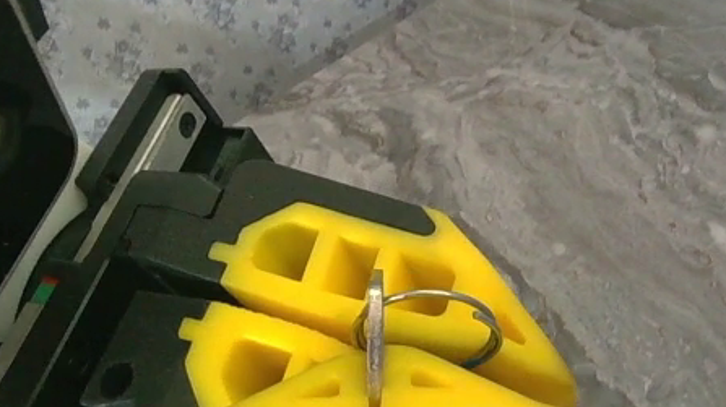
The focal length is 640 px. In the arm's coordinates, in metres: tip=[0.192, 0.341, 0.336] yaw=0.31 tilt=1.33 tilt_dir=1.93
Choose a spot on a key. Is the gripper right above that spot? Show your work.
Key: pixel (371, 323)
Spot straight below the gripper: below the image
Gap right in the image ≈ 0.003 m
Gap up in the image ≈ 0.001 m
Image right, in the arm's axes = (cos(yaw), sin(yaw)) = (cos(0.31), sin(0.31)) = (0.952, 0.305)
Image up, in the arm's axes = (-sin(yaw), cos(yaw)) = (-0.305, 0.952)
Move = gap right * image right + gap up * image up = 0.003 * (0.952, 0.305) + 0.001 * (-0.305, 0.952) = (0.003, 0.002) m
New position = tip + move = (0.192, 0.341) + (0.003, 0.002) = (0.195, 0.343) m
Distance to move = sqrt(0.003^2 + 0.002^2) = 0.004 m
Lined up (within 0.02 m)? 0.004 < 0.02, so yes
